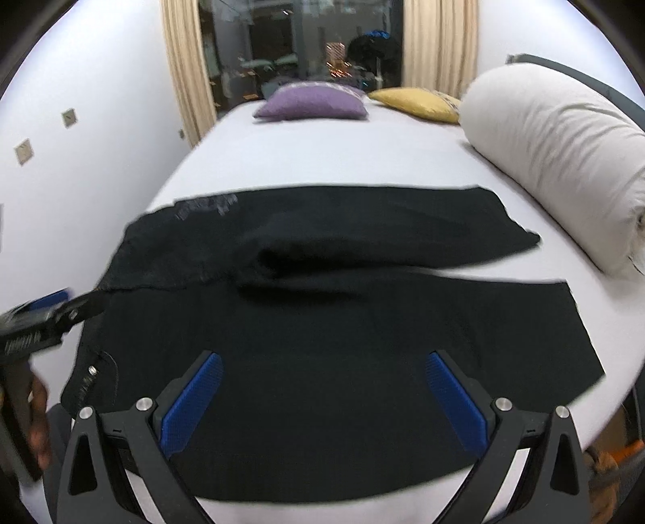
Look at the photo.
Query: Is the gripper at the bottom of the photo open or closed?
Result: It is open
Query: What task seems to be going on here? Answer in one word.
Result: Folding
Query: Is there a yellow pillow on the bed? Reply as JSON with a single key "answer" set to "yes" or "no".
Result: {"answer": "yes"}
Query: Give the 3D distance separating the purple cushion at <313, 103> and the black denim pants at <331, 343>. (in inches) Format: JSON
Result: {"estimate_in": 38.6}
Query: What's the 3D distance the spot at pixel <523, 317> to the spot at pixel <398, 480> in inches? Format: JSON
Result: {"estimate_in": 10.3}
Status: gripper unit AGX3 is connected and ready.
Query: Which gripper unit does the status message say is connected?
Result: The connected gripper unit is AGX3.
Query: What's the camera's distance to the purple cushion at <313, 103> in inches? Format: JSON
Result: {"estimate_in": 32.8}
